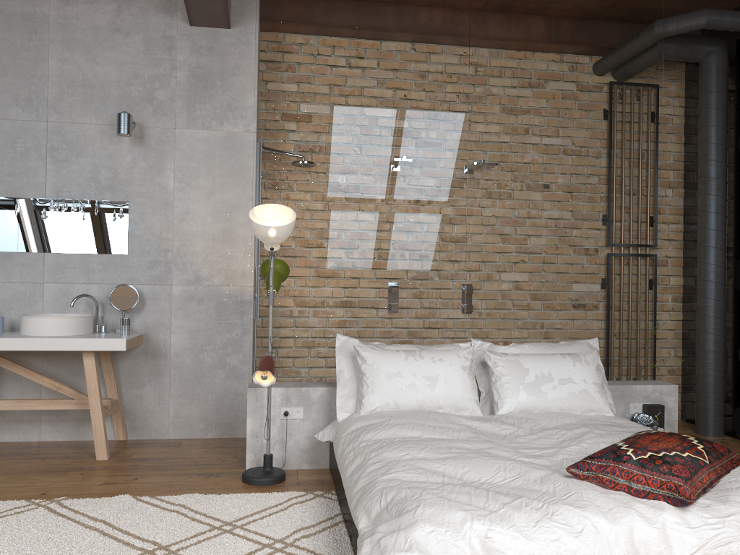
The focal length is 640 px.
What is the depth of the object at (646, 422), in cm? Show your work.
Opposite edges: (631, 415), (658, 426)
True span ~ 18.1 cm
Span in the image = sqrt((658 - 631)**2 + (426 - 415)**2) = 29 px
Distance from the camera = focal length * true span / span in the image = 640 * 18.1 / 29 = 399.4 cm
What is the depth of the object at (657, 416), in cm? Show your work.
Opposite edges: (662, 404), (662, 429)
True span ~ 16.4 cm
Span in the image = 429 - 404 = 25 px
Distance from the camera = focal length * true span / span in the image = 640 * 16.4 / 25 = 419.8 cm
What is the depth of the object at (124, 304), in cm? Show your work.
Opposite edges: (131, 285), (119, 332)
True span ~ 33.5 cm
Span in the image = sqrt((131 - 119)**2 + (332 - 285)**2) = 49 px
Distance from the camera = focal length * true span / span in the image = 640 * 33.5 / 49 = 437.6 cm
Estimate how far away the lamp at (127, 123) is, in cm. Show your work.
Opposite edges: (125, 111), (125, 136)
True span ~ 17.5 cm
Span in the image = 136 - 111 = 25 px
Distance from the camera = focal length * true span / span in the image = 640 * 17.5 / 25 = 448.0 cm
